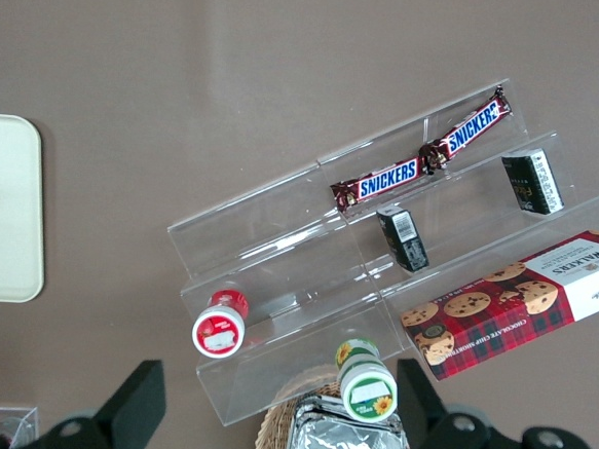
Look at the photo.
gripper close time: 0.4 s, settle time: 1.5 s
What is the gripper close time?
The gripper close time is 0.4 s.
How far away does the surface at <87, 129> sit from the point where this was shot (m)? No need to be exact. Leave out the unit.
0.56
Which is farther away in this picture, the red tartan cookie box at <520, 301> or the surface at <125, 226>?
surface at <125, 226>
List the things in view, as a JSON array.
["clear plastic tray", "two chocolate bars", "two small black boxes", "red tartan cookie box", "white bottle with red lid", "white bottle with green and yellow label", "woven basket", "silver foil package", "pale white tray or board", "clear plastic container", "black gripper fingers"]
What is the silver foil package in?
A woven basket
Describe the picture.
A robot gripper's view of a clear divided tray holding chocolate bars, small black boxes and small white bottles, with a cookie box to the right and a basket with a foil package below, on a grey-brown surface.
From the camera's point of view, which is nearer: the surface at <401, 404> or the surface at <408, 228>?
surface at <401, 404>
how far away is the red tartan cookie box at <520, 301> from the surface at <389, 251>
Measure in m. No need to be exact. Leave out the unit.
0.23
